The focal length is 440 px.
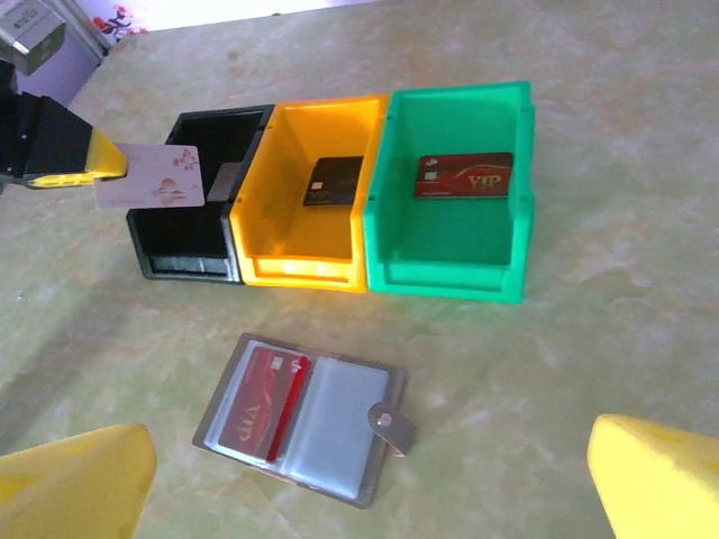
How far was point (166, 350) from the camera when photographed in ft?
1.400

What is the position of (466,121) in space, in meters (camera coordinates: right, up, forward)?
(0.096, 0.136, 0.401)

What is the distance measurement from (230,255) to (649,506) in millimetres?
367

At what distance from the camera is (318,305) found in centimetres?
40.3

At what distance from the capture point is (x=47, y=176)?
30.9cm

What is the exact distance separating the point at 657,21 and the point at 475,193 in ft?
0.946

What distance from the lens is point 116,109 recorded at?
683mm

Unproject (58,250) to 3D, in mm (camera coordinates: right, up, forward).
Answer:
(-385, 25, 548)

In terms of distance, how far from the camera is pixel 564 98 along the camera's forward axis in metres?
0.444

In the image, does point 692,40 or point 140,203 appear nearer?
point 140,203

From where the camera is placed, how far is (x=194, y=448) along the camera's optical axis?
0.369m

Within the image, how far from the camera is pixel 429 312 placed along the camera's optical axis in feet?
1.214

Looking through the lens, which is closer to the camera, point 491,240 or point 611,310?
point 611,310

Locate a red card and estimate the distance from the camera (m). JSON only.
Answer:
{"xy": [261, 405], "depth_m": 0.360}

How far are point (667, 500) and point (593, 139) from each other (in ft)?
1.348

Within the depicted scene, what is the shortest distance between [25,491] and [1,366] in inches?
21.38

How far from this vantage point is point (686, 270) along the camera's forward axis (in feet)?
1.081

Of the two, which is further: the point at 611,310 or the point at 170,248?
the point at 170,248
